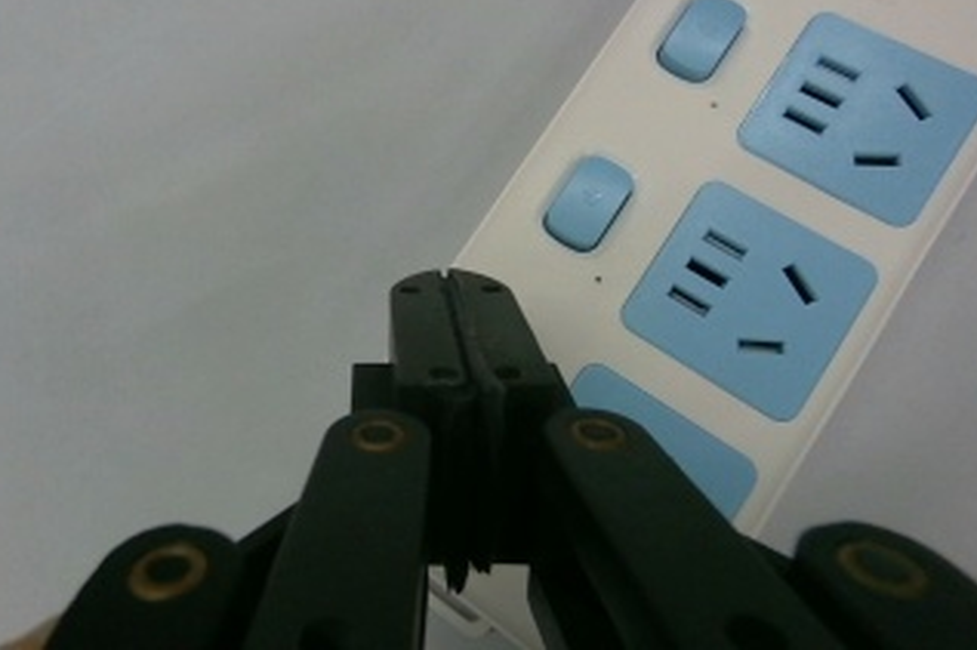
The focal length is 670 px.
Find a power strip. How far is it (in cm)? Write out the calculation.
Location: (725, 207)
Edge pixels: (601, 56), (921, 254)
Span in pixels = sqrt((921 - 601)^2 + (254 - 56)^2) = 376 px
Real span ≈ 6.9 cm
Depth = focal length * real span / span in pixels = 670 * 6.9 / 376 = 12.3 cm
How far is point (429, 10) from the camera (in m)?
0.181
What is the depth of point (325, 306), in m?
0.165
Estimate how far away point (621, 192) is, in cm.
12.8
